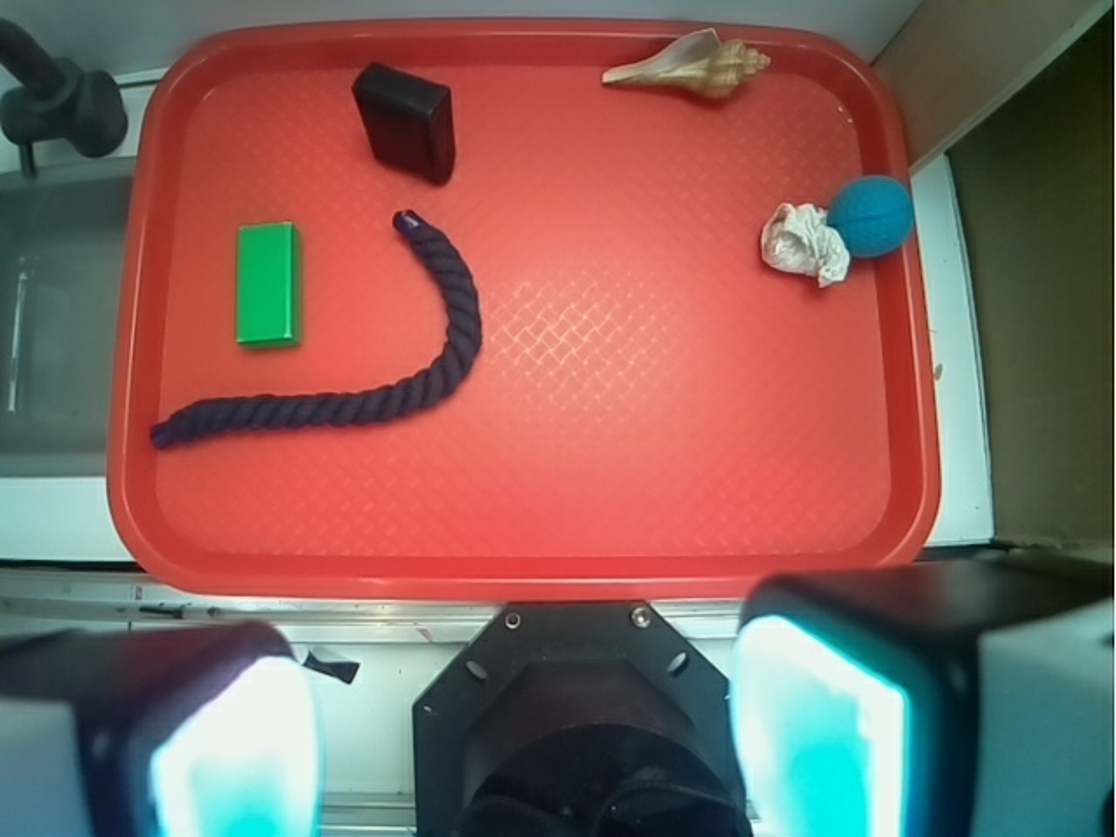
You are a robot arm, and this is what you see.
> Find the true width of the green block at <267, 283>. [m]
0.032m
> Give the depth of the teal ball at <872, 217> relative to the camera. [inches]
10.7in
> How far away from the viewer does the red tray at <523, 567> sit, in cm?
27.4cm
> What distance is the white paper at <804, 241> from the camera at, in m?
0.282m
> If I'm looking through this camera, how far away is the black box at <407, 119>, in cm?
26.4cm
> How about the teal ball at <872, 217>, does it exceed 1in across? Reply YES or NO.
YES
